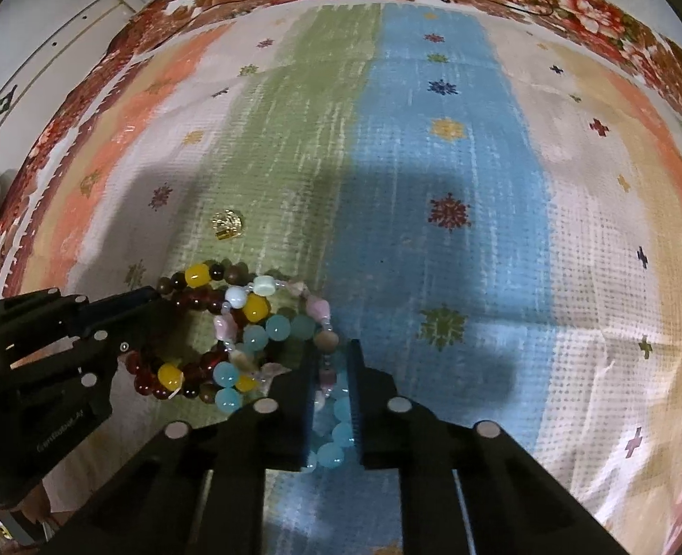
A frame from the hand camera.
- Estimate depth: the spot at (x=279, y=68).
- about 21.1 cm
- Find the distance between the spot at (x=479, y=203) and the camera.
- about 13.6 cm
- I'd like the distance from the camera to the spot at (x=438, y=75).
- about 18.1 cm
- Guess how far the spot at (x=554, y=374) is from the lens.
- about 10.3 cm
